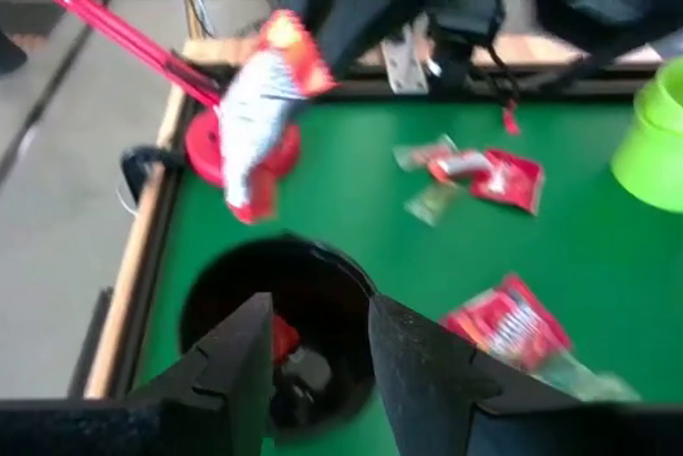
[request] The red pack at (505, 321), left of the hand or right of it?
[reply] right
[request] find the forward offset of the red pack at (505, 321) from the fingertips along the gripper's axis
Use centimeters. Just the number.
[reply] 24.7
